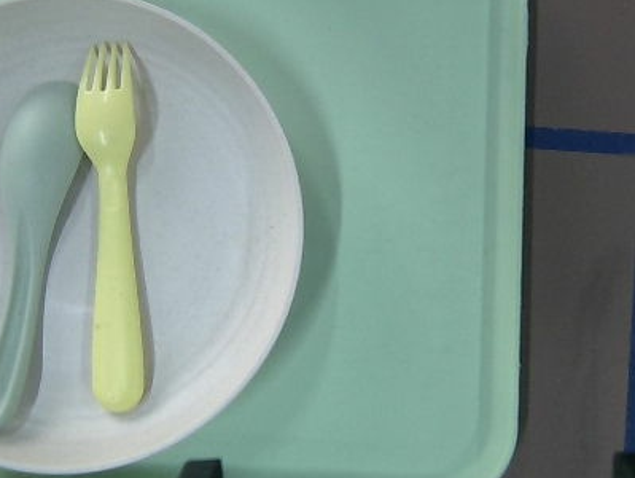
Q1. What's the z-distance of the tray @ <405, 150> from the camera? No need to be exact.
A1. ~33cm

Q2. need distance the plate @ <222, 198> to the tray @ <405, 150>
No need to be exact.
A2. ~8cm

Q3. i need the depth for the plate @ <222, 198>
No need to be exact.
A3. ~33cm

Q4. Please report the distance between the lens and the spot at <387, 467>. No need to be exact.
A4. ~32cm

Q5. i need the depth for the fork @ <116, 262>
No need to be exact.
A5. ~32cm

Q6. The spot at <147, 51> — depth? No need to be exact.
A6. ~33cm

